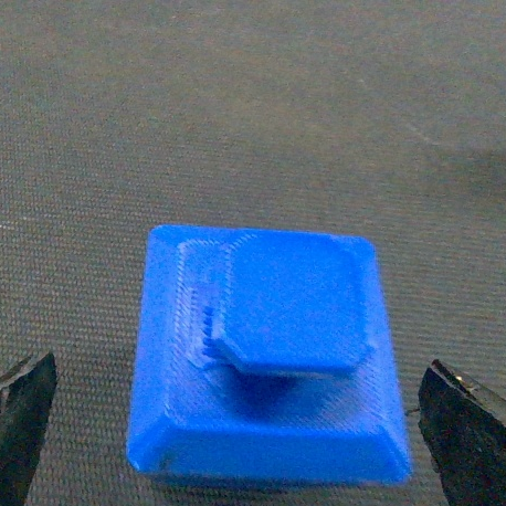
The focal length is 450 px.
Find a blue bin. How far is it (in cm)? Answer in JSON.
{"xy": [228, 394], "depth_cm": 7.2}
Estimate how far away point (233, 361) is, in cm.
6.4
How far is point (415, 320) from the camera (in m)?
0.162
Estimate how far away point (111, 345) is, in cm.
15.1
